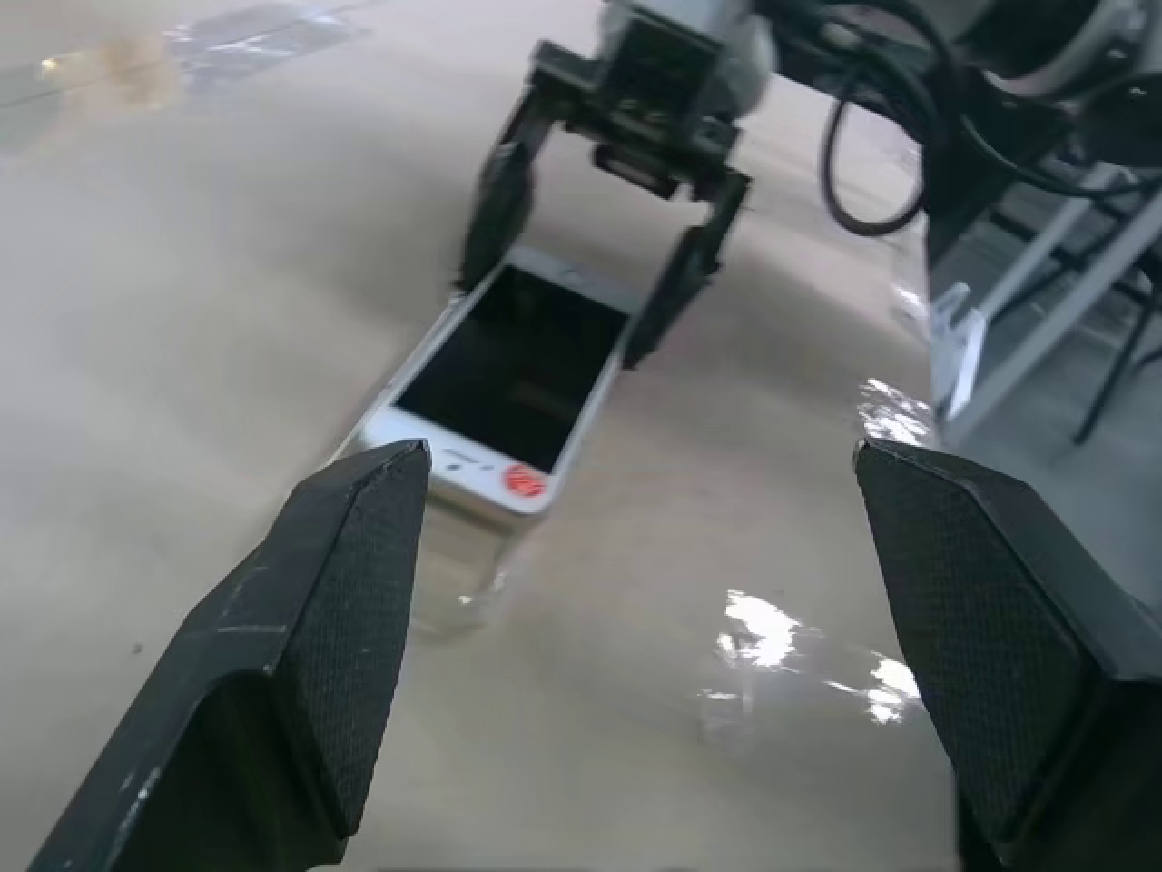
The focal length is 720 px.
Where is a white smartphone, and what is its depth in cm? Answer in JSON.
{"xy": [511, 376], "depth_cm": 22.2}
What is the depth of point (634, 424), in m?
0.234
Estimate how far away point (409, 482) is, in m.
0.094
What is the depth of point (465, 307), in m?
0.237
